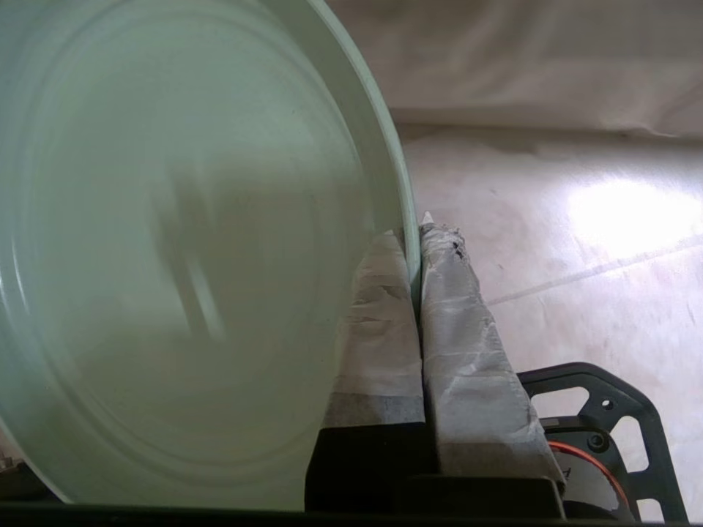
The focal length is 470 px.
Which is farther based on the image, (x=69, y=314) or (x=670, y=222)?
(x=670, y=222)

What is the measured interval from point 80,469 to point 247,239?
0.107m

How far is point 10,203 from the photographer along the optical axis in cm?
18.3

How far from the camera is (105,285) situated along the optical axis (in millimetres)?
185

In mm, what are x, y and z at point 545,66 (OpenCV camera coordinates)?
(182, -185, 435)

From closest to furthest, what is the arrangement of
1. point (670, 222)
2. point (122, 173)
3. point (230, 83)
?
point (230, 83)
point (122, 173)
point (670, 222)

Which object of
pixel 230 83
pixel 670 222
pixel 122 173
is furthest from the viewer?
pixel 670 222

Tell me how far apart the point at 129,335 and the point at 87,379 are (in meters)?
0.026

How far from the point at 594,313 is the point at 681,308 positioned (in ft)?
0.453

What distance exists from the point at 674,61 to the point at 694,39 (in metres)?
0.028

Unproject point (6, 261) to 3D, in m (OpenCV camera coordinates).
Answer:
(-0.131, -0.001, 0.187)

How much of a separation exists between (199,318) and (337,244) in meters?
0.063

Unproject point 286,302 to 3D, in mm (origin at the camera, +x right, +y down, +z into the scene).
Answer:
(-22, 13, 164)

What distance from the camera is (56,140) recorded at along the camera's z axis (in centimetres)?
17.6

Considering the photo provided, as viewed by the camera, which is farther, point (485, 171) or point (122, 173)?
point (485, 171)

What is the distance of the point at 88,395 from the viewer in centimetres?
18.9

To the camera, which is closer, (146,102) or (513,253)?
(146,102)

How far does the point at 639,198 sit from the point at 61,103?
0.846 m

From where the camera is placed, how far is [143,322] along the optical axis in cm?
18.3

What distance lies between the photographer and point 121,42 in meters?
0.158

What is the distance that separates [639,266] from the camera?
2.578 ft

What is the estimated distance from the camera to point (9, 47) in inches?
6.25

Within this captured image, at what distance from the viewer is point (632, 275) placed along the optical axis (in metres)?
0.790
